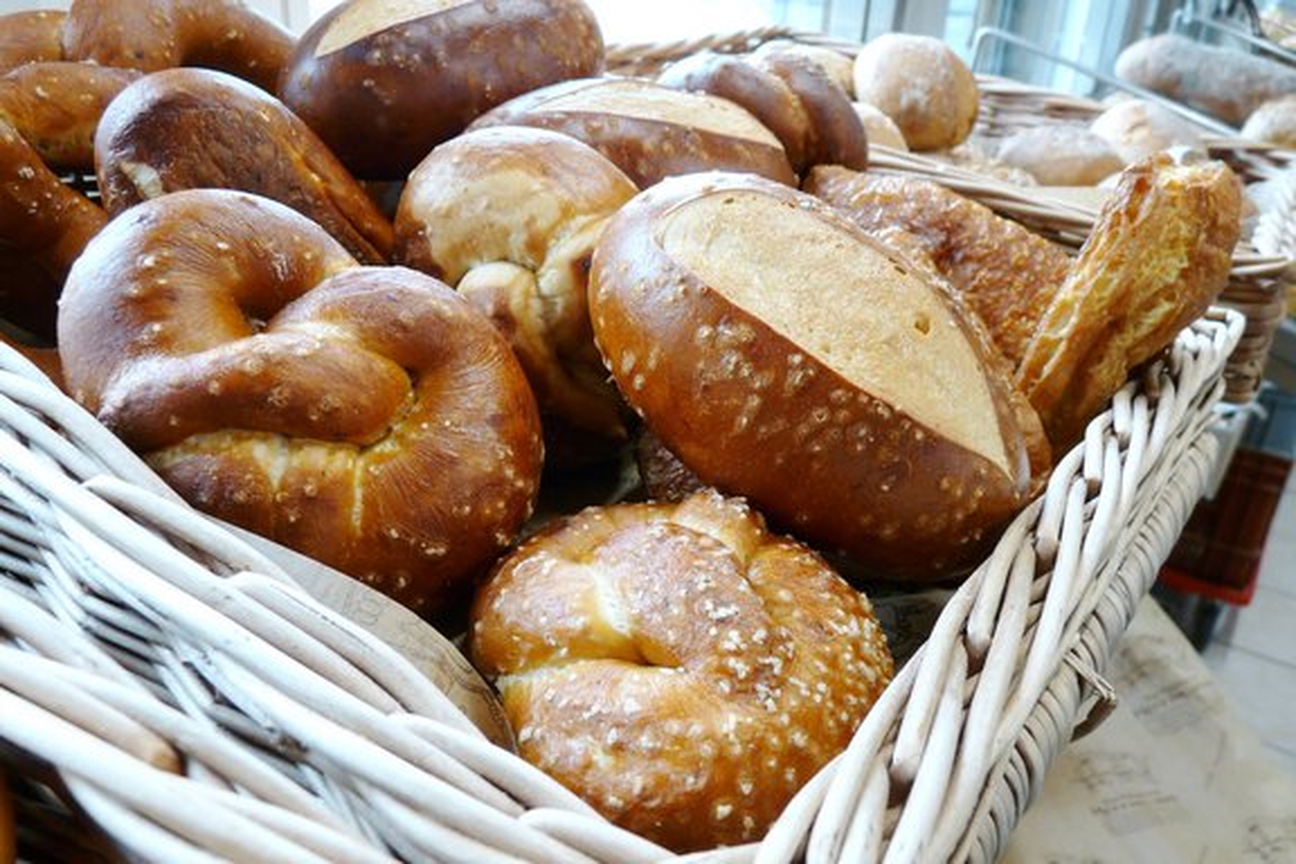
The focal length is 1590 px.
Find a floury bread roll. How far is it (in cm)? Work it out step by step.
Pixel: (811, 372)
Opposite edges: (613, 219), (1004, 520)
Size in pixels = sqrt((1004 - 613)^2 + (520 - 219)^2) = 493 px
Actual size: about 11.9 cm
Distance from the camera = focal length * actual size / size in pixels = 1590 * 11.9 / 493 = 38.4 cm
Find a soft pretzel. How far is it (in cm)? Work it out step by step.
Pixel: (307, 388)
Opposite edges: (82, 257), (523, 518)
Size in pixels = sqrt((523 - 82)^2 + (518 - 257)^2) = 512 px
Actual size: about 11.6 cm
Distance from the camera = focal length * actual size / size in pixels = 1590 * 11.6 / 512 = 36.0 cm
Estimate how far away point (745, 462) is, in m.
0.380
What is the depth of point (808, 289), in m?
0.389
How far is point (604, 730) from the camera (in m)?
0.325
